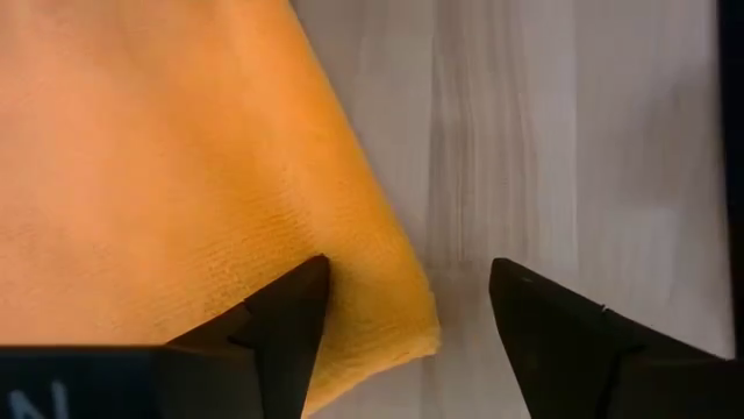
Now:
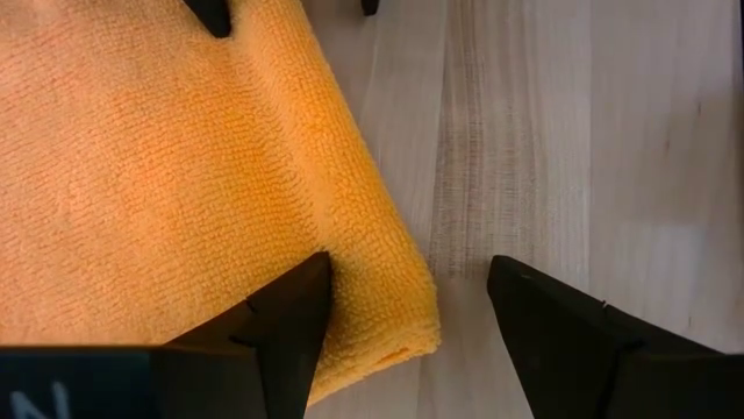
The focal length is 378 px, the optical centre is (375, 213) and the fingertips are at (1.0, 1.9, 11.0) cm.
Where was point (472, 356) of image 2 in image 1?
[473, 351]
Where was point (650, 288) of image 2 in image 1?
[632, 272]
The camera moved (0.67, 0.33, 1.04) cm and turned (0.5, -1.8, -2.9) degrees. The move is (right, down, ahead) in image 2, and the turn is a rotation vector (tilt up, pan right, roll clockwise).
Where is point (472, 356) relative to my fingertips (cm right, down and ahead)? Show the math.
Match in image 1: (473, 351)
Lens distortion: small
Without the rotation = (473, 351) rotated by (-0.5, 1.8, 2.9) degrees = (479, 361)
Disparity in x = 479 - 472 = 7 px, too small to triangulate
Depth ≈ 10.4 cm
Right of the camera = (x - centre x) × depth / focal length = (472 - 375) × 10.4 / 378 = 2.7 cm
Down from the camera = (y - centre y) × depth / focal length = (356 - 213) × 10.4 / 378 = 3.9 cm
Offset = (right, down, depth) - fingertips = (2.7, 3.9, 10.4) - (1.0, 1.9, 11.0) = (1.7, 2.0, -0.6) cm
Would the fingertips close on that exact spot? maybe
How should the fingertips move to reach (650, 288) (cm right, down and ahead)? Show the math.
Match in image 1: (632, 272)
Lens distortion: small
Without the rotation = (632, 272) rotated by (-0.5, 1.8, 2.9) degrees = (647, 290)
Disparity in x = 647 - 650 = -3 px, too small to triangulate
Depth ≈ 10.2 cm
Right of the camera = (x - centre x) × depth / focal length = (650 - 375) × 10.2 / 378 = 7.4 cm
Down from the camera = (y - centre y) × depth / focal length = (288 - 213) × 10.2 / 378 = 2.0 cm
Offset = (right, down, depth) - fingertips = (7.4, 2.0, 10.2) - (1.0, 1.9, 11.0) = (6.4, 0.1, -0.8) cm
Would the fingertips close on that exact spot? no
